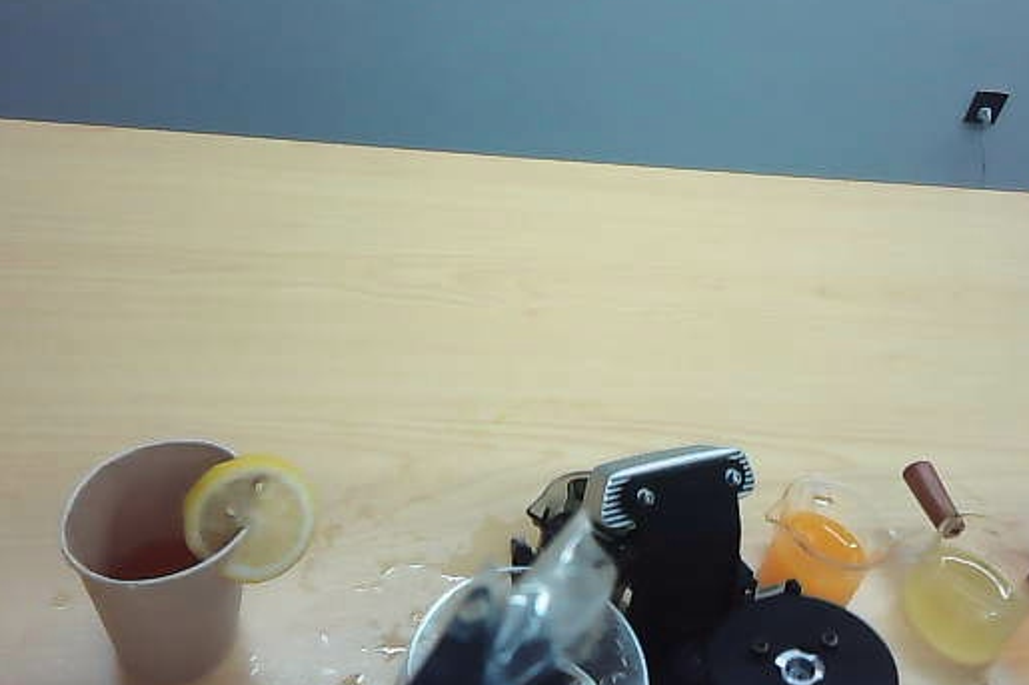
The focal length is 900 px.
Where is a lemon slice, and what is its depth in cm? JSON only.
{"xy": [256, 494], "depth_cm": 38.0}
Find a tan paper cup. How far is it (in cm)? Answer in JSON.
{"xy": [172, 620], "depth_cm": 37.4}
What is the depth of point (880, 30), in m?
2.032
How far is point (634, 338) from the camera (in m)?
0.667
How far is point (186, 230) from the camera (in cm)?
67.3
